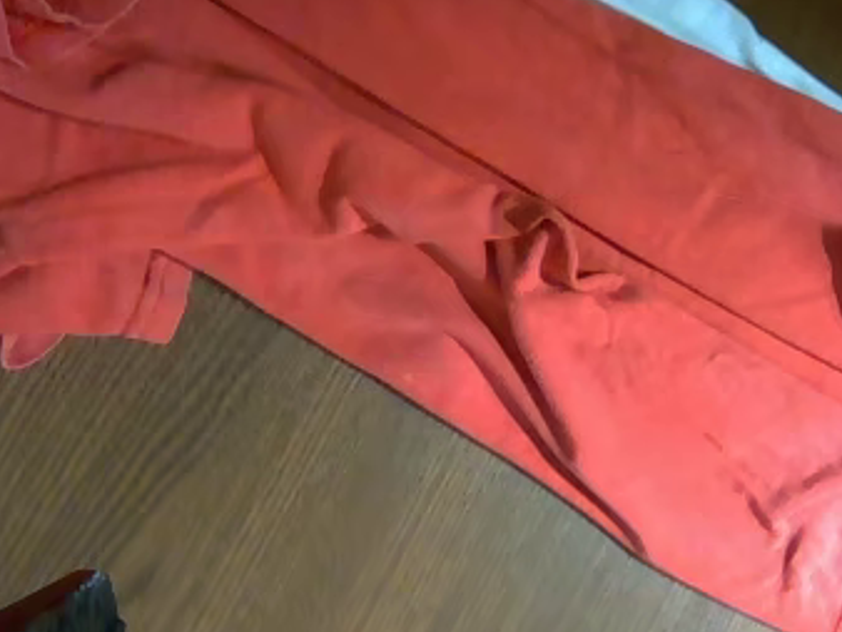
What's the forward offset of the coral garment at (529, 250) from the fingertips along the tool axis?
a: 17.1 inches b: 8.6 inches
b: 8.6 inches
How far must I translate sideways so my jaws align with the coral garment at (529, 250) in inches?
0.4 inches right
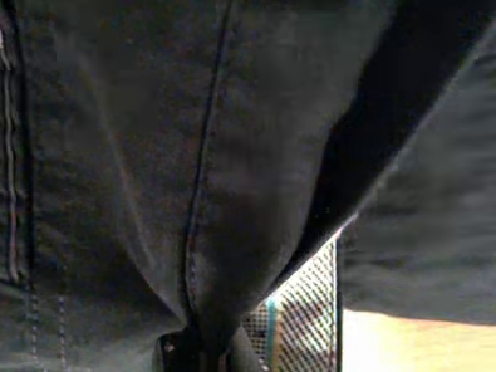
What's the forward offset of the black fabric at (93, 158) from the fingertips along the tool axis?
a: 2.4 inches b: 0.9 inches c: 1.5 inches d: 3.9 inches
a: 2.4 inches
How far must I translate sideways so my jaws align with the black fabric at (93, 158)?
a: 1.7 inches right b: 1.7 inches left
b: 1.7 inches left
